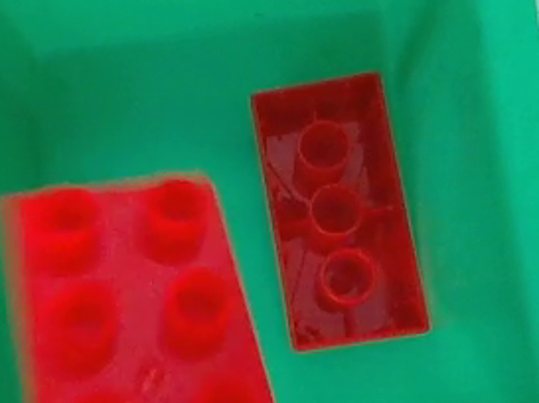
The red lego at x=324, y=133 — how long is it? Measure in cm.
6.3 cm end to end.
The red lego at x=324, y=133 width? Measure in cm.
Roughly 3.2 cm.
I'd like the distance from the camera to the red lego at x=324, y=133. Measure in cm.
Looks like 18.9 cm.
